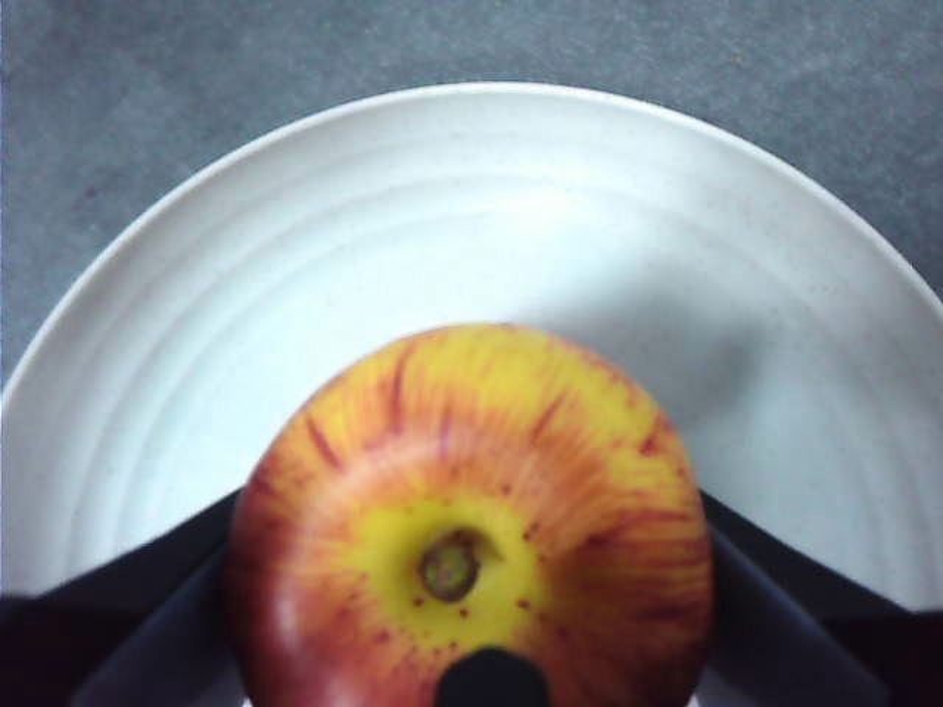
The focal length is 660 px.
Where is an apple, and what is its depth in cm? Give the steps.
Position in the image: (482, 489)
Opposite edges: (235, 515), (703, 515)
Apparent size = 703 − 235 = 468 px
Actual size ≈ 6.2 cm
Distance from the camera = focal length × actual size ÷ apparent size = 660 × 6.2 ÷ 468 = 8.7 cm
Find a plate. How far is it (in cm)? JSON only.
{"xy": [600, 220], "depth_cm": 14.7}
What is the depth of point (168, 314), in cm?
14.9
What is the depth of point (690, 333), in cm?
14.5
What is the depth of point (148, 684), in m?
0.077
